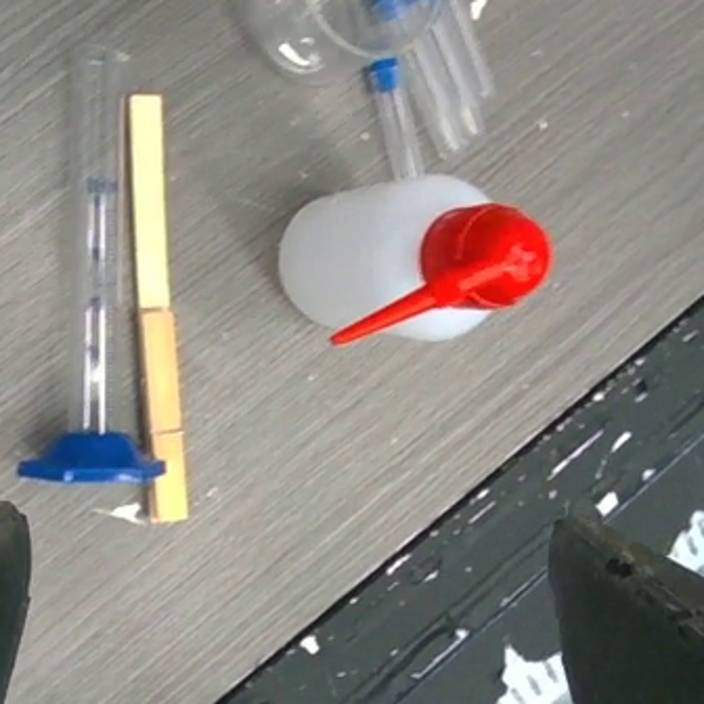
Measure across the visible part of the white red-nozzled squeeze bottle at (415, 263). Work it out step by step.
Physical size ≈ 5.5 cm
Opposite edges: (414, 179), (417, 338)
Size in pixels = √((417 - 414)² + (338 - 179)²) = 159 px
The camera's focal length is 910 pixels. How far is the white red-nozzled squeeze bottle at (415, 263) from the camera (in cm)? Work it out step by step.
Depth = focal length · physical size / size in pixels = 910 · 5.5 / 159 = 31.5 cm
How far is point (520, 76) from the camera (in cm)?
43.0
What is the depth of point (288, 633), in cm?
42.9
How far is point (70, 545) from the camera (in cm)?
38.7
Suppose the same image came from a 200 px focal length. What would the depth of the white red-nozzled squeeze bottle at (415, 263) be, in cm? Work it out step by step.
Depth = focal length · physical size / size in pixels = 200 · 5.5 / 159 = 6.9 cm
